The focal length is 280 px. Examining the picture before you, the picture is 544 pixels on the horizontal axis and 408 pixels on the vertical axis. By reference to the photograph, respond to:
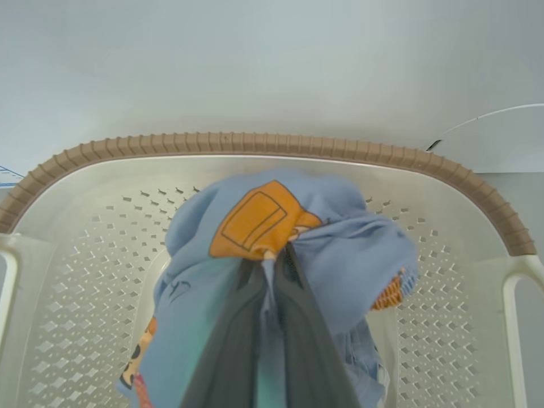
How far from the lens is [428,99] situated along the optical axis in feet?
0.552

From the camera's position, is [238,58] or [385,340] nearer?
[238,58]

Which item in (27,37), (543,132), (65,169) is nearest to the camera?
(27,37)

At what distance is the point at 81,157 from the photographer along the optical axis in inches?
6.31

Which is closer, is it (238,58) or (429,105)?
(238,58)

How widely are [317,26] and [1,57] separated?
0.139 metres

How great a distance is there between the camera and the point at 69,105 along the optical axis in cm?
15.0

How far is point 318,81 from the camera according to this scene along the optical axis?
0.481ft

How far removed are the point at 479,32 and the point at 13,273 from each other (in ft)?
0.927

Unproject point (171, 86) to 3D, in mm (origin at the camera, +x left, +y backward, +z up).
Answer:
(52, -143, 61)

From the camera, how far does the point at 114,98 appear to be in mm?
149

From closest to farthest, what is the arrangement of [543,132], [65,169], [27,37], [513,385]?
[27,37] → [513,385] → [65,169] → [543,132]

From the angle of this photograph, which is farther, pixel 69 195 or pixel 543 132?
pixel 543 132

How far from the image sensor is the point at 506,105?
0.582ft

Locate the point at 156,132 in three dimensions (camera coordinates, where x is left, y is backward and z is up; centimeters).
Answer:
(7.6, -18.3, 4.7)

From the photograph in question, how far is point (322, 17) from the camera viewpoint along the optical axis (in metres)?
0.110

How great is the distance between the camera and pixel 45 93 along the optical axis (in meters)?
0.140

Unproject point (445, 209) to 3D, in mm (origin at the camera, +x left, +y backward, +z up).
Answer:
(-101, -157, -3)

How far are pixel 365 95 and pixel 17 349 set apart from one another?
26.1 cm

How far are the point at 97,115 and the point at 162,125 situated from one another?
36 mm

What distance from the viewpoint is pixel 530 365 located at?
0.235 metres

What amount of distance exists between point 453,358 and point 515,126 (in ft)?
0.592

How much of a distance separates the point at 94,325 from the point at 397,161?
0.846 ft
